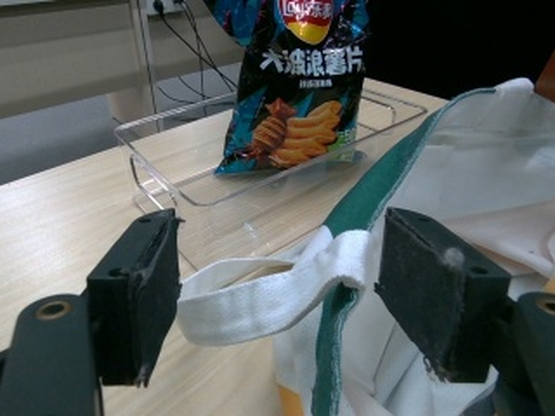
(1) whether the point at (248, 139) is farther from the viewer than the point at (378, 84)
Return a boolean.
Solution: false
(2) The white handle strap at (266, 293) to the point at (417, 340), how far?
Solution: roughly 0.071 m
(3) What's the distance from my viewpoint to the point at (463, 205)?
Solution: The camera is 0.271 m from the point at (463, 205).
